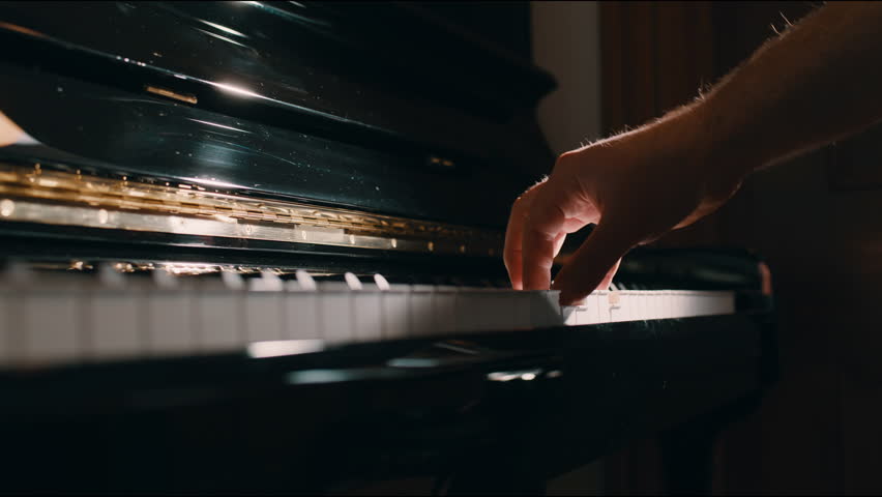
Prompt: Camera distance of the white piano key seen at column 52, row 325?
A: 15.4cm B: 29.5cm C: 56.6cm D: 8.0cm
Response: B

